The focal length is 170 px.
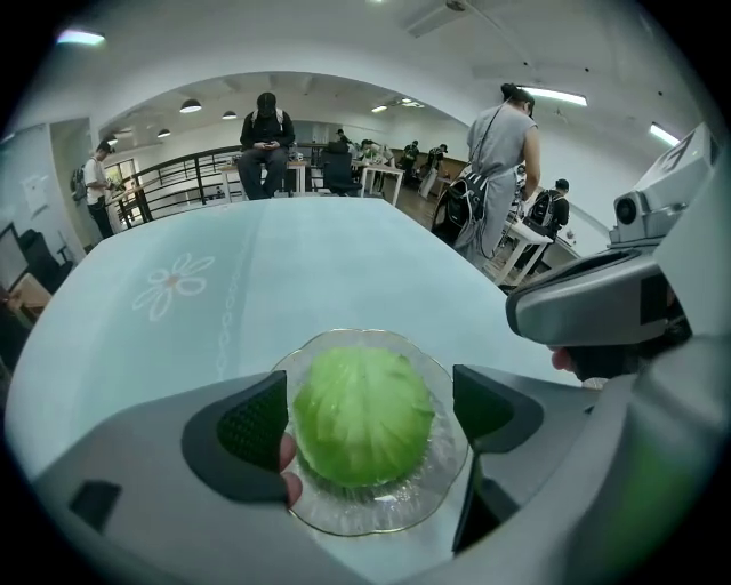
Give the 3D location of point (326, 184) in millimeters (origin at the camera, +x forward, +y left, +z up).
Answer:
(2242, 576, 1510)

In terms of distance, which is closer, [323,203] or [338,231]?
[338,231]

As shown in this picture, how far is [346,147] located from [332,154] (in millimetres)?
269

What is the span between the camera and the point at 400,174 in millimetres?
2606

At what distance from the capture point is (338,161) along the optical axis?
2233mm

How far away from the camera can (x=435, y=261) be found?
1.103 feet

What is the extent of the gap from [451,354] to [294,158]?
2.311 m

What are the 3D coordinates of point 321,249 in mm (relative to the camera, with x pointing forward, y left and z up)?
(303, 81, 71)

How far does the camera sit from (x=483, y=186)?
2.502 ft

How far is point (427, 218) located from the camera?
2973 mm

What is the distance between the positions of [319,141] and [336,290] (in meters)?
7.962

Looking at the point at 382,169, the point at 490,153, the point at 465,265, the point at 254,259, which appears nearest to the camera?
the point at 254,259

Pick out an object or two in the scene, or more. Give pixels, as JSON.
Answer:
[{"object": "cabbage", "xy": [362, 416]}, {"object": "dish", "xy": [344, 520]}]

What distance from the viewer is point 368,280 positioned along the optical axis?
0.260 metres

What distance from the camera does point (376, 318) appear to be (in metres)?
0.209

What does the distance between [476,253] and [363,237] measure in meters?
0.966

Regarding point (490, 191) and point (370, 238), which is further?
point (490, 191)

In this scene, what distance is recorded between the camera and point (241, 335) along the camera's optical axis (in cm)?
16.2
